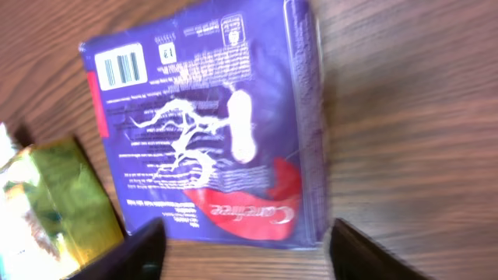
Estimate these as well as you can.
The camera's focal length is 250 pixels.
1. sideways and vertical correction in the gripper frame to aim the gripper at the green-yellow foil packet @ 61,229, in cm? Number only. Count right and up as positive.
[-15.2, -8.2]
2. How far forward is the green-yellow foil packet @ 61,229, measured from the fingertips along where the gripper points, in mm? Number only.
82
